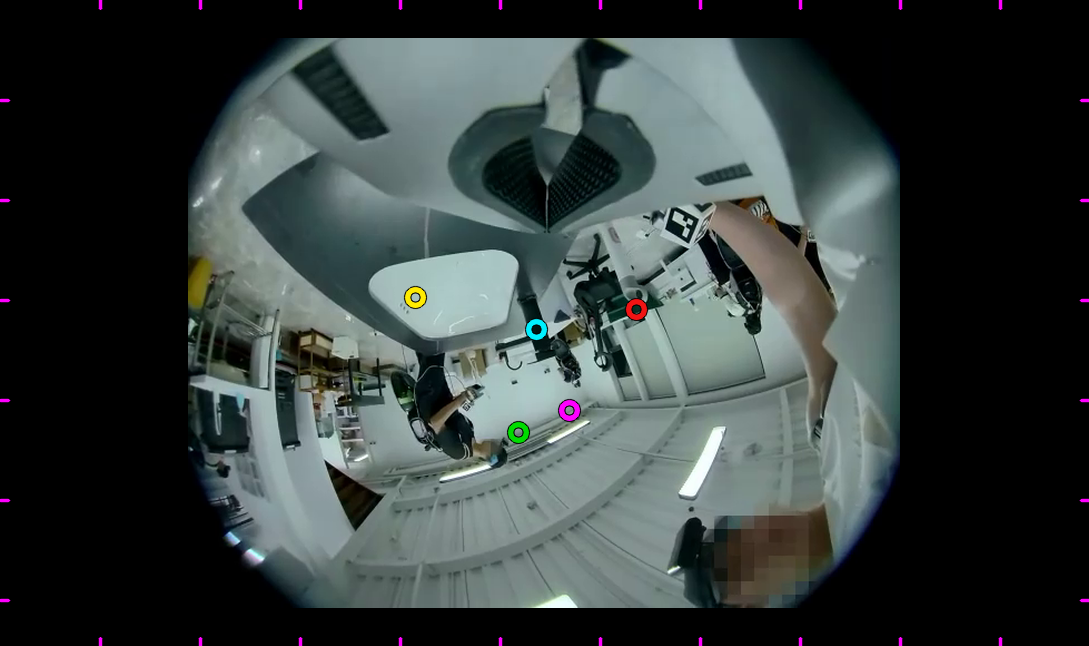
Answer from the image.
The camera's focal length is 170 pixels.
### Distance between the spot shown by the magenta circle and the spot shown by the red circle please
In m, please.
They're about 3.61 m apart.

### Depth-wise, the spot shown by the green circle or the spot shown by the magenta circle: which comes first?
The spot shown by the green circle.

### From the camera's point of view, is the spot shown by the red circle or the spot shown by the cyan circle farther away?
The spot shown by the red circle, I'd say.

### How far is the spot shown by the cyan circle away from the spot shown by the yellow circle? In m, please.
Somewhere around 0.31 m.

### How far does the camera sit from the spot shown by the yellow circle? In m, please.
Estimated at 0.32 m.

